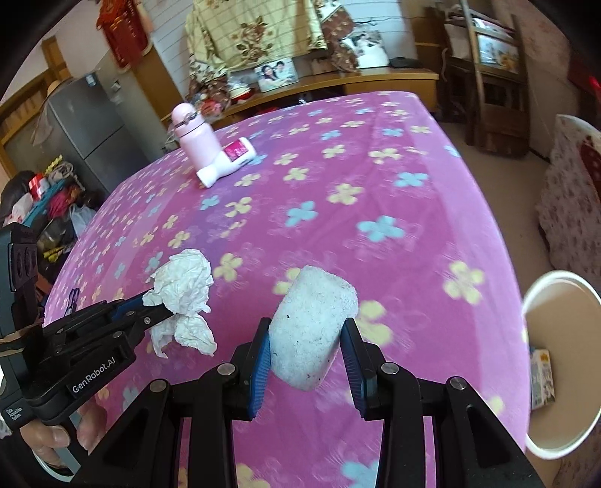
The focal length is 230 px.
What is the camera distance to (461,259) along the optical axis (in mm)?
168

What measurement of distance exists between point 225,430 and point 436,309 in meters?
0.161

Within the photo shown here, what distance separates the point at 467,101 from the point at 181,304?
1.448 m

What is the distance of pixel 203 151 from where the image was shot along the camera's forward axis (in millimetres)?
363

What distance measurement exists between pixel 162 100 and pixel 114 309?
2113 mm

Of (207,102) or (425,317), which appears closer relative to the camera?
(425,317)

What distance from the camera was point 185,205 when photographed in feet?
1.256

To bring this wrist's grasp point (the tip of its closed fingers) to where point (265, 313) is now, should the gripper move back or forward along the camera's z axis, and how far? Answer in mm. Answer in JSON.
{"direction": "forward", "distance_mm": 69}

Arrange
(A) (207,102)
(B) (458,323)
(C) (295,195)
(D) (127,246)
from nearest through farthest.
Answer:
(B) (458,323), (C) (295,195), (D) (127,246), (A) (207,102)

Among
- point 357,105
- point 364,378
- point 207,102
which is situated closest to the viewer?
point 364,378

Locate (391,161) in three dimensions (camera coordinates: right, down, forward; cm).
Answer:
(12.1, -14.3, 27.4)

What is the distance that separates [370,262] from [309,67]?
1.590 m

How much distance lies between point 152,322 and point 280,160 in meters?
0.327

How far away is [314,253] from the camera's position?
22.0 centimetres

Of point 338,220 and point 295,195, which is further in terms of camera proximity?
point 295,195

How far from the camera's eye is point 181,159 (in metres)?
0.610

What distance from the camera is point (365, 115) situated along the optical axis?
1.304 ft

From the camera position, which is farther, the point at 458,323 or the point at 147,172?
the point at 147,172

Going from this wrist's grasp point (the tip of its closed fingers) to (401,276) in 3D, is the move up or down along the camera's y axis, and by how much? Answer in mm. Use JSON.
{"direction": "up", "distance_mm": 29}

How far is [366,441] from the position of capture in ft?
0.381

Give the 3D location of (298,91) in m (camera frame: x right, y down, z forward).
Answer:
(-0.022, -0.980, 1.026)

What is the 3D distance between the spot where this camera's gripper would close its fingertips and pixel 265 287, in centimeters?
9.5

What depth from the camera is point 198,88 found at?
109.1cm

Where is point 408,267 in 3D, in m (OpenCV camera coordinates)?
(0.089, 0.000, 0.182)

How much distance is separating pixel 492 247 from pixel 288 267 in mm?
200

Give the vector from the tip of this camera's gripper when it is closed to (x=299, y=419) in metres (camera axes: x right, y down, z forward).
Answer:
(-0.003, 0.071, 0.009)

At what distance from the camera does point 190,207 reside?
0.368 meters
